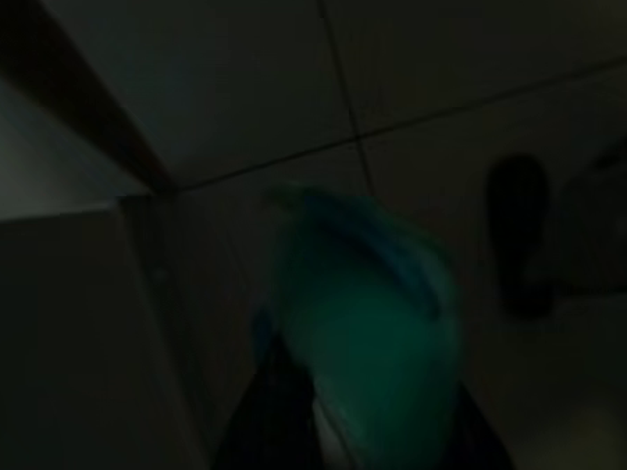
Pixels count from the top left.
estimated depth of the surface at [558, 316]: 66.7 cm
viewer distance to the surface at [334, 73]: 66.3 cm
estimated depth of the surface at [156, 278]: 70.2 cm
